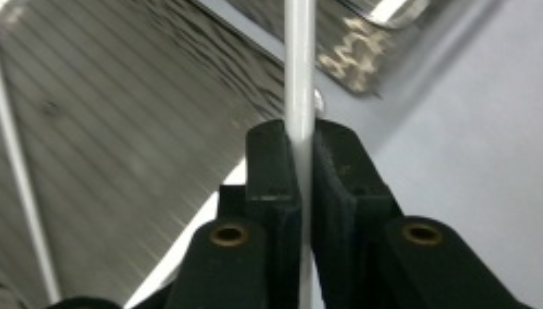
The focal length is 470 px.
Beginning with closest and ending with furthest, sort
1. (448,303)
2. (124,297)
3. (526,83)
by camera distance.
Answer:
(448,303) < (124,297) < (526,83)

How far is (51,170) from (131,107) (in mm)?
54

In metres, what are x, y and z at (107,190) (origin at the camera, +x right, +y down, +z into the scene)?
(-0.086, 0.019, 0.245)

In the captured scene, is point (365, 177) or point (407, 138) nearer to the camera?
point (365, 177)

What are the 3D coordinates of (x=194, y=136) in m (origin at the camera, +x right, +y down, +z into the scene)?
(-0.041, -0.010, 0.251)

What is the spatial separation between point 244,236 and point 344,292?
20mm

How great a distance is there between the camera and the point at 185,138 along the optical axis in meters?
0.25

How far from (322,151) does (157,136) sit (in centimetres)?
18.1

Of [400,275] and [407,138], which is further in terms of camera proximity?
[407,138]

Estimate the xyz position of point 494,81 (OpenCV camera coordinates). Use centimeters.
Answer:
(11.9, -3.9, 25.3)

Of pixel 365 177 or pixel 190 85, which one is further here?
pixel 190 85

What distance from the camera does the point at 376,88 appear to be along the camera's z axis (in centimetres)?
24.9

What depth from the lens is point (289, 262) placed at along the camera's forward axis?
2.85 inches

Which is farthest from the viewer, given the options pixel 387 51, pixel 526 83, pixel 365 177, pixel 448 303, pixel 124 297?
pixel 526 83

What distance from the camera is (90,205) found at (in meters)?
0.24

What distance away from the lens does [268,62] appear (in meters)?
0.18

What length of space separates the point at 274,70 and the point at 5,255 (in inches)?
6.66

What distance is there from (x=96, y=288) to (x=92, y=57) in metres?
0.13

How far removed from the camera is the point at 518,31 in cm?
26.0

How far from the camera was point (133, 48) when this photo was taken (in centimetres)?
26.6

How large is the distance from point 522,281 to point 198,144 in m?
0.17

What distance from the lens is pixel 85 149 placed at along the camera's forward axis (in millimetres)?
251

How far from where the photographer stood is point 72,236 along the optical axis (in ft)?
0.78
